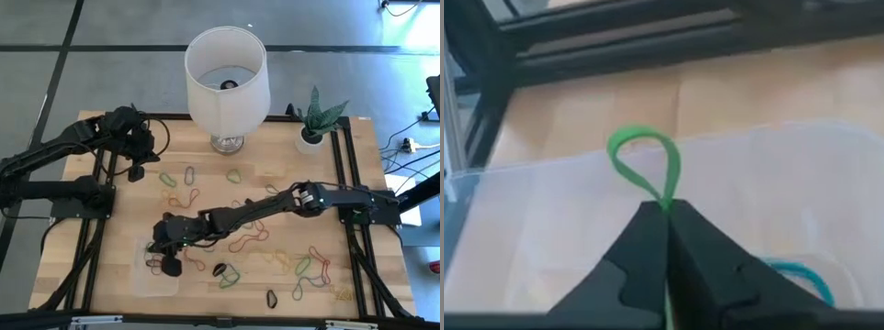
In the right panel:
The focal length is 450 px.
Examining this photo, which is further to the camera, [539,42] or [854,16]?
[539,42]

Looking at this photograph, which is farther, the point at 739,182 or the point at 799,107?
the point at 799,107

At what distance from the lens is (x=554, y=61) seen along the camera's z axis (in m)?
0.34

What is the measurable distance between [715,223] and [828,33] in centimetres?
15.2

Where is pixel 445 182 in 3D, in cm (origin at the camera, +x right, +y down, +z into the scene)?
(-15.1, 1.2, 29.4)

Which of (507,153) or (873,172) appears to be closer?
(873,172)

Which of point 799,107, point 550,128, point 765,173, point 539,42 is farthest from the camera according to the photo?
point 539,42

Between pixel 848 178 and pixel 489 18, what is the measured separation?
0.26 metres

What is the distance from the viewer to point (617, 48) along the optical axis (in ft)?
1.07

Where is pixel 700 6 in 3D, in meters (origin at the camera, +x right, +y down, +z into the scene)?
(0.026, -0.114, 0.324)

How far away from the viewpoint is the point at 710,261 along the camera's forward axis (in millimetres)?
76

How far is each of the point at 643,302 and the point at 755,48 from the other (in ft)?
0.90

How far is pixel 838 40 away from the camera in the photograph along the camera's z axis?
29.5 centimetres

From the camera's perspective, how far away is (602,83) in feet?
1.08

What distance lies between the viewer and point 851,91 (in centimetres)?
26.9

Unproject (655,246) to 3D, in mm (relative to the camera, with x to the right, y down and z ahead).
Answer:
(-2, 15, 81)

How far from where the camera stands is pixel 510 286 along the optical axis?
0.24 metres

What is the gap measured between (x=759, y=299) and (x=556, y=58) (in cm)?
30.5

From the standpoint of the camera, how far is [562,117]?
1.037 feet

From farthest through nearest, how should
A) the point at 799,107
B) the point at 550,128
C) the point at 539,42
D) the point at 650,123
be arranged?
1. the point at 539,42
2. the point at 550,128
3. the point at 650,123
4. the point at 799,107

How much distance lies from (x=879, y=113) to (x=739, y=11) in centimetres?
10.5

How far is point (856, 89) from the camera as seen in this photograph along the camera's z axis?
27.0 cm

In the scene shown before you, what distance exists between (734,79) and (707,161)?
68mm
